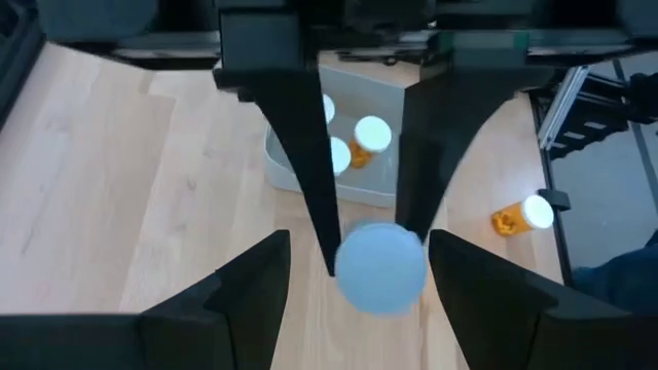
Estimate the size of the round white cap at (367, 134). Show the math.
Physical size ≈ 4.4 cm
Edges: (355, 134), (391, 134)
Size in the image = 391 - 355 = 36 px
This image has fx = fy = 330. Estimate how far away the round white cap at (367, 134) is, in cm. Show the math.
Depth = focal length * physical size / size in the image = 330 * 4.4 / 36 = 40.3 cm
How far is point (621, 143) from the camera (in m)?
1.766
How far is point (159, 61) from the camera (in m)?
0.127
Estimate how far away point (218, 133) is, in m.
0.415
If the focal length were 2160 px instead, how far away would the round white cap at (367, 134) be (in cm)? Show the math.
Depth = focal length * physical size / size in the image = 2160 * 4.4 / 36 = 264.0 cm
